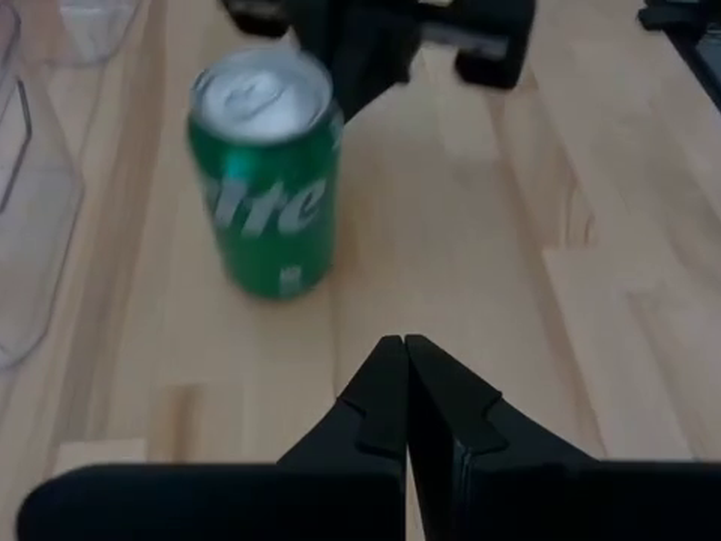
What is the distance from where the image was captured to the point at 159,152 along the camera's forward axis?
333 mm

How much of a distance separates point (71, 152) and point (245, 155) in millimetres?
197

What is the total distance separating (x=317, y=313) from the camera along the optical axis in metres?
0.279

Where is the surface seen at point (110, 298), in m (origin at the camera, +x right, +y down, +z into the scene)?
(-0.142, 0.016, 0.272)

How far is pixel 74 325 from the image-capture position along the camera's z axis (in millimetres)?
262

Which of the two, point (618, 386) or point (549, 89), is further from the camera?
point (549, 89)

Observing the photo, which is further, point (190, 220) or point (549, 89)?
point (549, 89)

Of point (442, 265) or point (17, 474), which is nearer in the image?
point (17, 474)

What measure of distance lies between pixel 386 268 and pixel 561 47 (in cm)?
29.3

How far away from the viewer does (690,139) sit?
0.387 m

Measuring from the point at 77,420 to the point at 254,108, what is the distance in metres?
0.174

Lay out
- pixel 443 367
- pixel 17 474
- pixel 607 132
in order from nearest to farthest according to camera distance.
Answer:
pixel 443 367, pixel 17 474, pixel 607 132

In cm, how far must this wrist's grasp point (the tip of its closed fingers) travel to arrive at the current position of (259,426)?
15.7

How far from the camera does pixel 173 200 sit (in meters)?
0.312

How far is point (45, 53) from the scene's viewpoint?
37.6 centimetres

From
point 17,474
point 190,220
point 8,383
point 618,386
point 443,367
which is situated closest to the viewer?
point 443,367

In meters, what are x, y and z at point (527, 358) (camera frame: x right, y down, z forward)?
(0.095, 0.050, 0.275)

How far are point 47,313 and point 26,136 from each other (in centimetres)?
9.5

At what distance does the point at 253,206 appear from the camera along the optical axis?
21.8cm

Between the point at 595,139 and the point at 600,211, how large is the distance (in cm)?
7.4

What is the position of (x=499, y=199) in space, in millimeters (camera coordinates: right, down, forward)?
(95, -49, 337)

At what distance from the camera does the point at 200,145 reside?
204mm

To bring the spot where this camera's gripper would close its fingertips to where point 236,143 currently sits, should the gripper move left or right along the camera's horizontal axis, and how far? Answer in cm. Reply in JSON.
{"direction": "left", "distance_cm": 5.9}

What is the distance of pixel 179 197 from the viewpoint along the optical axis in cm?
31.4

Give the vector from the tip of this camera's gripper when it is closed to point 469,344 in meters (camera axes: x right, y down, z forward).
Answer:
(0.053, 0.022, 0.167)

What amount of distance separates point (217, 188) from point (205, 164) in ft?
0.039

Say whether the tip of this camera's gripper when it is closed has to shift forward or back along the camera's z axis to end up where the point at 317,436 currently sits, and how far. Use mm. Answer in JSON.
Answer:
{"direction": "back", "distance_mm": 47}
